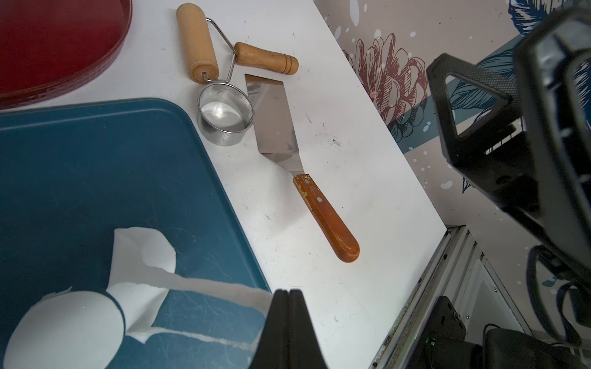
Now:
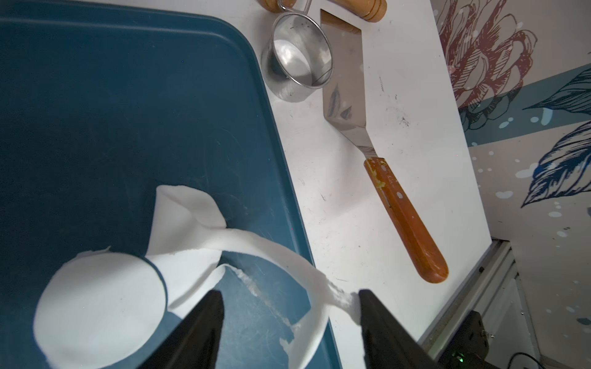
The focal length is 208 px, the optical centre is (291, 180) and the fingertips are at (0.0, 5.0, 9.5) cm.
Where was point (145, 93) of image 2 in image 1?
[99, 161]
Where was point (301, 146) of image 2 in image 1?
[241, 178]
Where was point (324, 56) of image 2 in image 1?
[248, 107]
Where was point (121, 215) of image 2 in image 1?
[81, 259]
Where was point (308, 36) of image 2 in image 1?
[232, 95]
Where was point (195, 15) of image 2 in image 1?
[137, 99]
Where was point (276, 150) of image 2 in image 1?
[216, 185]
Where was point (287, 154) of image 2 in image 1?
[228, 187]
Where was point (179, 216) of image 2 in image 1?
[131, 252]
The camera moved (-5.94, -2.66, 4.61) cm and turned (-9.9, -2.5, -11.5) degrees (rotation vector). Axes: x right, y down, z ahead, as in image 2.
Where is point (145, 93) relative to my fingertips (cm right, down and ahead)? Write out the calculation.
In image 1: (99, 161)
Lens distortion: small
Corrected for the turn = (99, 161) rotated by (9.9, 2.5, 11.5) degrees = (118, 88)
Shift in x = 118 - 145 = -27 px
Pixels from centre = 118 - 291 = -173 px
Depth = (focal length × move right - pixels from centre × move ahead) / shift = (208 × (-5.94) - (-173) × 4.61) / (-27) = (-1235.52 - (-797.53)) / (-27) = -437.99 / (-27) = 16.2 cm
Right of the camera ≈ -11.4 cm
Down from the camera ≈ -6.4 cm
Offset = (right, down, depth) - fingertips = (-11.4, -6.4, 16.2) - (0.0, 5.0, 9.5) = (-11.4, -11.4, 6.7) cm
Would the fingertips close on that exact spot? no
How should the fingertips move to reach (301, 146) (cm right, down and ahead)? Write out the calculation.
In image 1: (241, 178)
Lens distortion: small
Corrected for the turn = (241, 178) rotated by (9.9, 2.5, 11.5) degrees = (255, 133)
Shift in x = 255 - 301 = -46 px
Pixels from centre = 255 - 291 = -36 px
Depth = (focal length × move right - pixels from centre × move ahead) / shift = (208 × (-5.94) - (-36) × 4.61) / (-46) = (-1235.52 - (-165.96)) / (-46) = -1069.56 / (-46) = 23.3 cm
Right of the camera ≈ 1.1 cm
Down from the camera ≈ -3.6 cm
Offset = (right, down, depth) - fingertips = (1.1, -3.6, 23.3) - (0.0, 5.0, 9.5) = (1.1, -8.6, 13.8) cm
Would the fingertips close on that exact spot? no
